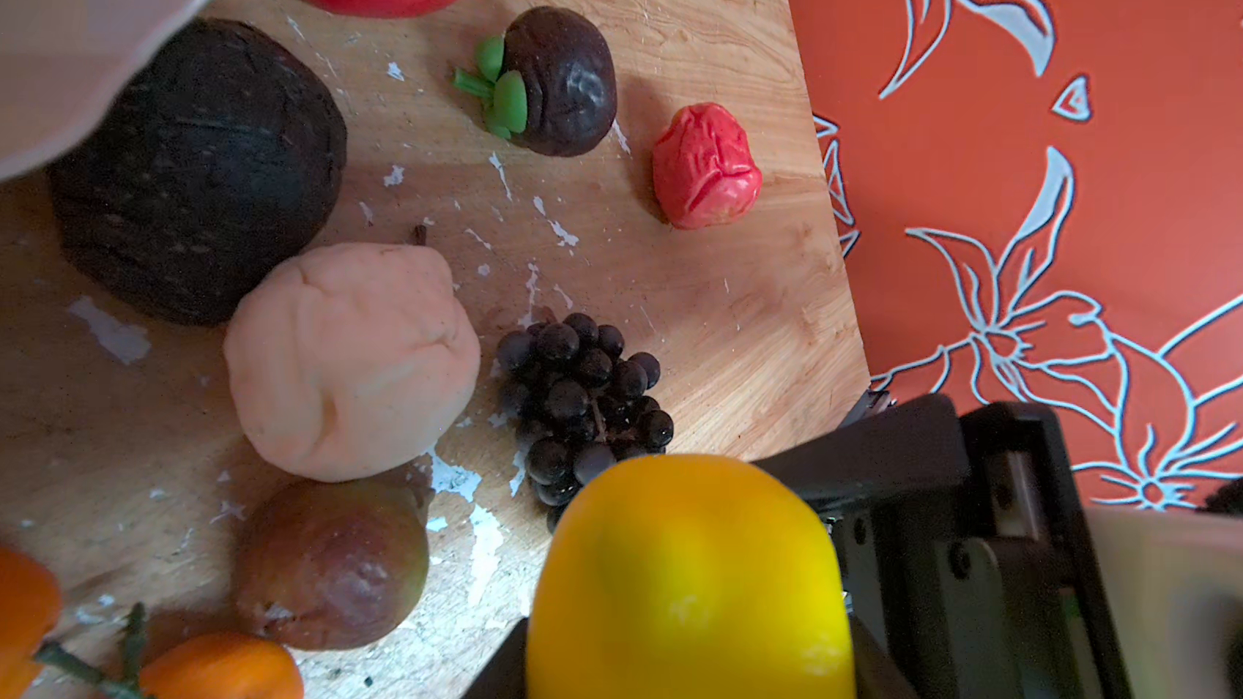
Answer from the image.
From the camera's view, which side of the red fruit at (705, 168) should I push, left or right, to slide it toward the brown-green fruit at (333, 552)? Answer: Right
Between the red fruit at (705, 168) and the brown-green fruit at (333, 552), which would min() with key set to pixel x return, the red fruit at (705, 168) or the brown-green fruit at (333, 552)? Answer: The brown-green fruit
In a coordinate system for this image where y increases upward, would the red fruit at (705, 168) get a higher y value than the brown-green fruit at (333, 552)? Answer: Yes
